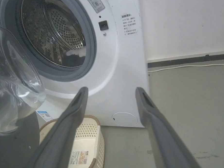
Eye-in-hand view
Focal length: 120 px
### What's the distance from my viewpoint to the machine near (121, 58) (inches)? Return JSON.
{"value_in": 13.4}

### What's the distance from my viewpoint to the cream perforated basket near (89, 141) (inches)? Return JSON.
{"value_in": 22.7}

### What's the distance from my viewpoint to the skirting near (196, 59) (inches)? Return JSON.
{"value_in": 32.3}

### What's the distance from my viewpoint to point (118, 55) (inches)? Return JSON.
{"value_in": 13.2}

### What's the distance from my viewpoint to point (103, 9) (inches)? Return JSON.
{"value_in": 11.2}

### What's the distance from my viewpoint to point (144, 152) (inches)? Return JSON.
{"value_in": 19.4}

